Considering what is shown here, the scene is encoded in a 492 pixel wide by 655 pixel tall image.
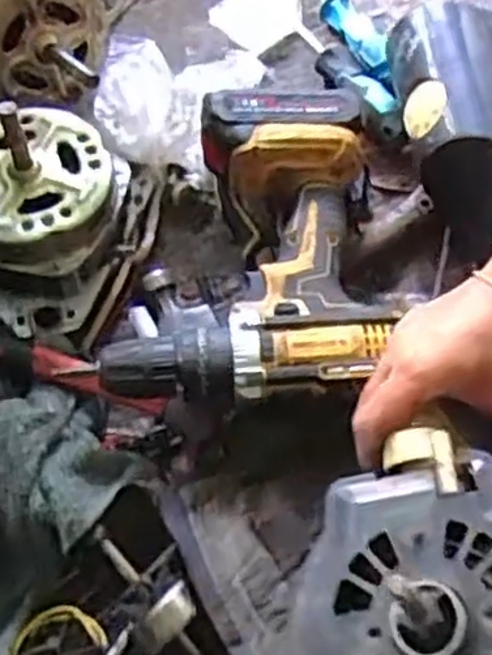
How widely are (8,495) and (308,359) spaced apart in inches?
7.71

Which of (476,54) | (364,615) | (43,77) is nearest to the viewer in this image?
(364,615)

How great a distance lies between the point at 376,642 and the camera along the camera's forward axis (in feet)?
1.212

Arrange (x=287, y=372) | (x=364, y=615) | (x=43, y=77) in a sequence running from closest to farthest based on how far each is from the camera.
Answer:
(x=364, y=615) → (x=287, y=372) → (x=43, y=77)

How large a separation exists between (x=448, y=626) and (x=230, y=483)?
0.227 metres

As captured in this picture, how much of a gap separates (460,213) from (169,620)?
1.125ft

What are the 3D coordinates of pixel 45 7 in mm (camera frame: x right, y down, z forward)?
(-150, -239, 608)

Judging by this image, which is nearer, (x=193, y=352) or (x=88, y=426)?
(x=193, y=352)

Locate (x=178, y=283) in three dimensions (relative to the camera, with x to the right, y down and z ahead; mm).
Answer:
(-51, -34, 639)

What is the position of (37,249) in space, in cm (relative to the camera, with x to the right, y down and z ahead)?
(-13.9, -5.3, 56.2)

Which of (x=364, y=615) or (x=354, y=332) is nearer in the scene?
(x=364, y=615)

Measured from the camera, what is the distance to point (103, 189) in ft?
1.880

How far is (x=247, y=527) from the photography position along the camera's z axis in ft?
1.729

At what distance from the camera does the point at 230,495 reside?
0.555 m

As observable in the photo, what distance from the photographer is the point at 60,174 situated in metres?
0.571

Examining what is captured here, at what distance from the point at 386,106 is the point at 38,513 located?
39.5 centimetres

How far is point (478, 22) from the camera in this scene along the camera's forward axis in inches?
23.21

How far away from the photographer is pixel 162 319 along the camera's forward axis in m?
0.619

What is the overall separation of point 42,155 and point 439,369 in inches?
12.80

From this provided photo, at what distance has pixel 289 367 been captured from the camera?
514 mm

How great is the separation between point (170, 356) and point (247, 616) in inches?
6.17

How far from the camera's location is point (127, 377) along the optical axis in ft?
1.690

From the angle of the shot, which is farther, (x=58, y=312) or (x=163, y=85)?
(x=163, y=85)
